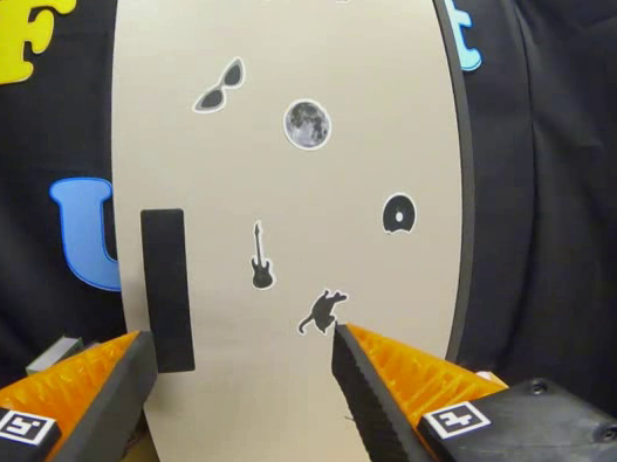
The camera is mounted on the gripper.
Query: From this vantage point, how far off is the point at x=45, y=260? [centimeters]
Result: 71.8 cm.
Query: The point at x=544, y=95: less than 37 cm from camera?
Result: No.
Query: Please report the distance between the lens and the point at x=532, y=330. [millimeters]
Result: 1004 mm.
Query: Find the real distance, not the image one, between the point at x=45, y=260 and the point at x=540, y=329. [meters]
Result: 1.351 m.
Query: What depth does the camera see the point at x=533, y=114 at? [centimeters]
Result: 95.2 cm.
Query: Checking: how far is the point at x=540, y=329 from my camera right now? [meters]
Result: 0.984 m.
